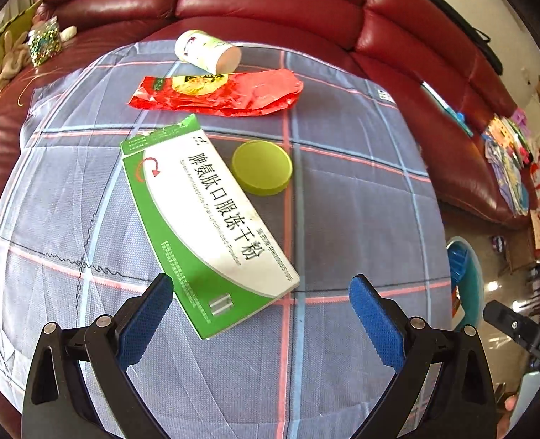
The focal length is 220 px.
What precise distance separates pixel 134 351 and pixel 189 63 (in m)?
0.351

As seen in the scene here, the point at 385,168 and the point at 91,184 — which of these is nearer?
the point at 91,184

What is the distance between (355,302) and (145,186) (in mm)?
151

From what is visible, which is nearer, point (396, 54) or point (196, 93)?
point (196, 93)

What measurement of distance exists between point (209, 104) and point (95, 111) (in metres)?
0.154

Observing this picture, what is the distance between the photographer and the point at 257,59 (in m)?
0.286

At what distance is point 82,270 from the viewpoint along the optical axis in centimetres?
12.6

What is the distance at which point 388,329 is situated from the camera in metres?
0.069

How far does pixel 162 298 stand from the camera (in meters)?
0.094

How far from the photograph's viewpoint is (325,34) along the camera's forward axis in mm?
586

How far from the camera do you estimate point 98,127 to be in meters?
0.178

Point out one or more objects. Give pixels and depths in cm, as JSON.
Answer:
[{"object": "plaid cloth", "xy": [355, 213], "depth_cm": 20.6}, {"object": "green-and-white box", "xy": [209, 230], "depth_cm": 13.4}, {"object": "yellow-green lid", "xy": [262, 167], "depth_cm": 19.0}, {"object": "red wrapper", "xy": [223, 92], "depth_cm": 22.6}]

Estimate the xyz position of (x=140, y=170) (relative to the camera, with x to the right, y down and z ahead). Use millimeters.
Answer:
(-94, -36, 137)

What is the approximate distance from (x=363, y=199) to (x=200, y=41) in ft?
0.940

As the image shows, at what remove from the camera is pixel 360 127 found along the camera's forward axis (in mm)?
268

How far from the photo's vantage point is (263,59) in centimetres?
28.8

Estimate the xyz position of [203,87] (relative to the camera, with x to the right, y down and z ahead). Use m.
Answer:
(-0.080, -0.162, 0.224)

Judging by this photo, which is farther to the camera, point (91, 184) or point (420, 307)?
point (420, 307)
